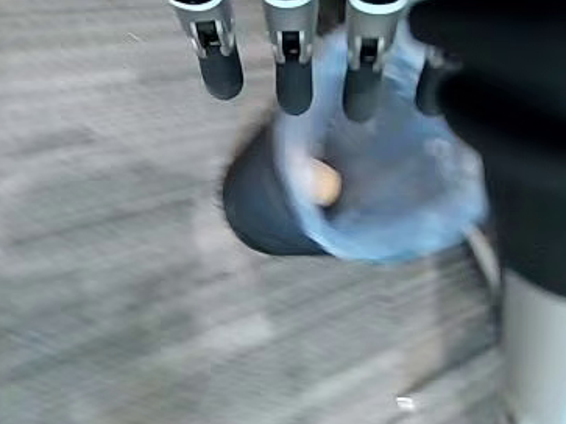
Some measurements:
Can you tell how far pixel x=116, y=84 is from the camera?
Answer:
60.3 cm.
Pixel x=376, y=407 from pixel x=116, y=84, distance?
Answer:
53.0 cm.
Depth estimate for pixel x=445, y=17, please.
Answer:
5.8 cm.
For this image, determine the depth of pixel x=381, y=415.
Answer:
67.4 cm.
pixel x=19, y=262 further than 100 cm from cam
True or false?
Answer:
False.
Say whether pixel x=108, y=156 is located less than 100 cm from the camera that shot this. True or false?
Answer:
True.
